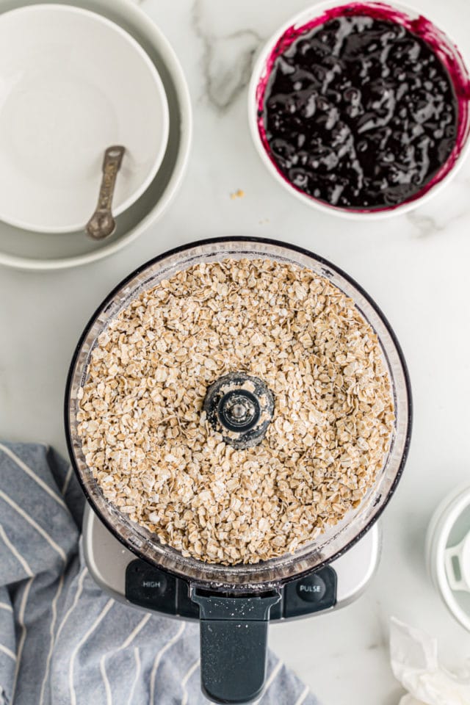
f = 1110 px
Operator: From the camera's point of view, which is nearer: the food processor base @ (175, 591) or the food processor blade hub @ (239, 408)?
Robot: the food processor blade hub
Operator: Give your best guess for how wide the food processor blade hub @ (239, 408) is.
Robot: about 40mm
Operator: What's the blueberry jam @ (358, 112)'s width?
Robot: about 130mm
